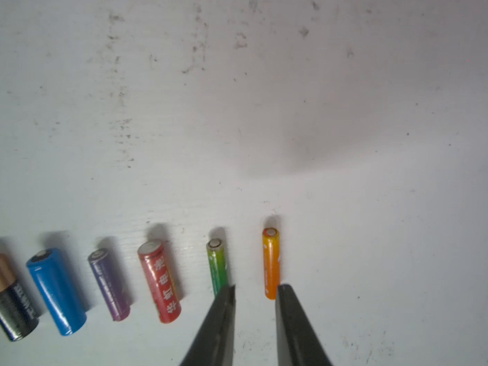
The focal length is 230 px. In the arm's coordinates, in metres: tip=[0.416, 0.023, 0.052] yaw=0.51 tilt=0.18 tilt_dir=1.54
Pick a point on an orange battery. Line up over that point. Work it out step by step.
Orange battery: pixel (271, 264)
Spot straight below the gripper: (243, 231)
Gap right in the image ~ 0.017 m
Gap up in the image ~ -0.017 m
Image right, in the arm's axes = (cos(yaw), sin(yaw)) = (cos(0.51), sin(0.51)) = (0.873, 0.488)
Image up, in the arm's axes = (-sin(yaw), cos(yaw)) = (-0.488, 0.873)
Move = gap right * image right + gap up * image up = 0.017 * (0.873, 0.488) + (-0.017) * (-0.488, 0.873) = (0.023, -0.007) m
Target = tip + move = (0.416, 0.023) + (0.023, -0.007) = (0.439, 0.016) m
Length of the move = sqrt(0.023**2 + (-0.007)**2) = 0.024 m
Lined up to begin with (within 0.02 m)? 0.024 >= 0.02, so no
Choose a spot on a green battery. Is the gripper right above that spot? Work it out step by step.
Green battery: pixel (217, 264)
Spot straight below the gripper: (243, 231)
Gap right in the image ~ -0.015 m
Gap up in the image ~ -0.015 m
Image right, in the arm's axes = (cos(yaw), sin(yaw)) = (cos(0.51), sin(0.51)) = (0.873, 0.488)
Image up, in the arm's axes = (-sin(yaw), cos(yaw)) = (-0.488, 0.873)
Move = gap right * image right + gap up * image up = -0.015 * (0.873, 0.488) + (-0.015) * (-0.488, 0.873) = (-0.006, -0.020) m
Target = tip + move = (0.416, 0.023) + (-0.006, -0.020) = (0.410, 0.003) m
Length of the move = sqrt((-0.006)**2 + (-0.020)**2) = 0.021 m
Lined up (within 0.02 m)? 0.021 >= 0.02, so no
